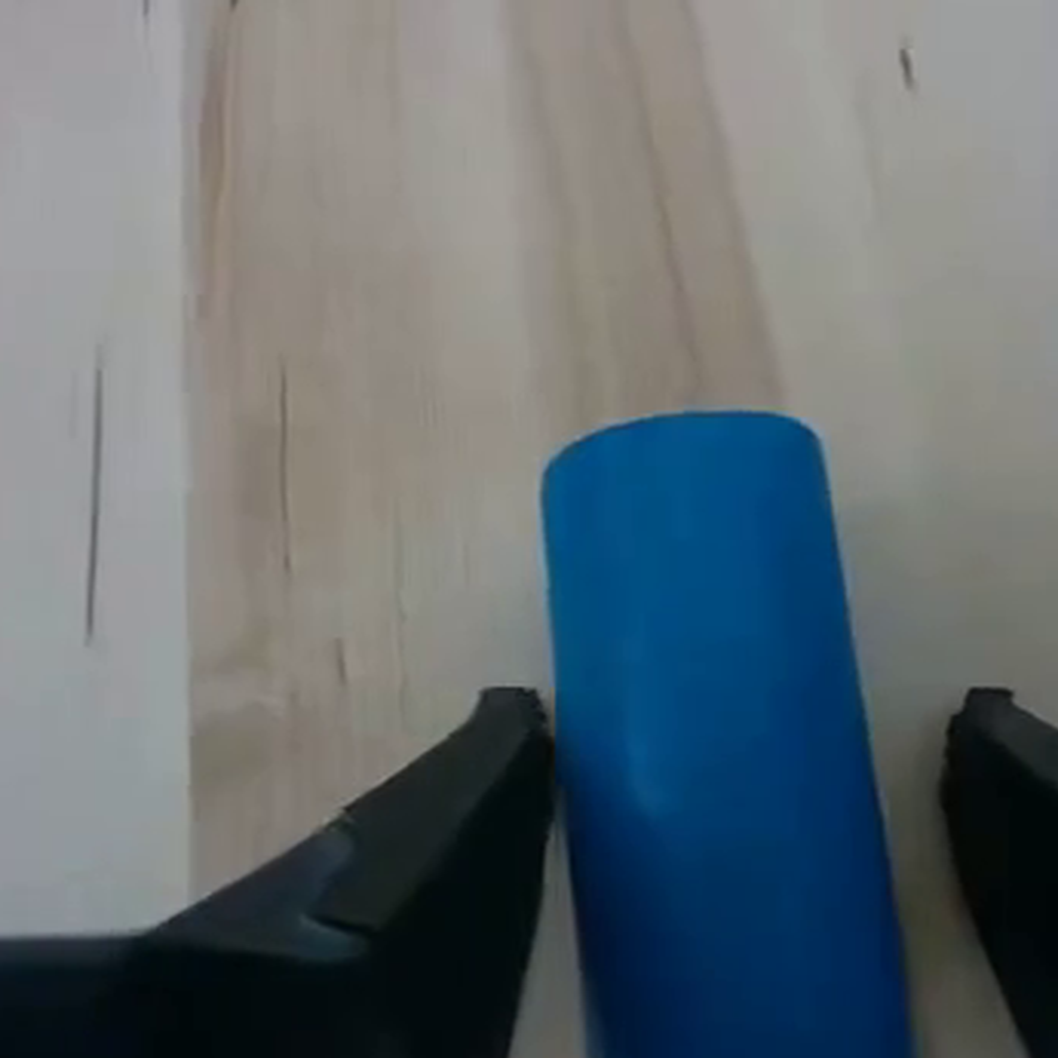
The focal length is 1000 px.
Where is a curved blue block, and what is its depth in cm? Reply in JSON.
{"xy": [725, 829], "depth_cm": 7.8}
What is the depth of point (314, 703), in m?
0.109
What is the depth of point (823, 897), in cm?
7.7
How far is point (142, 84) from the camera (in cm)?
12.9
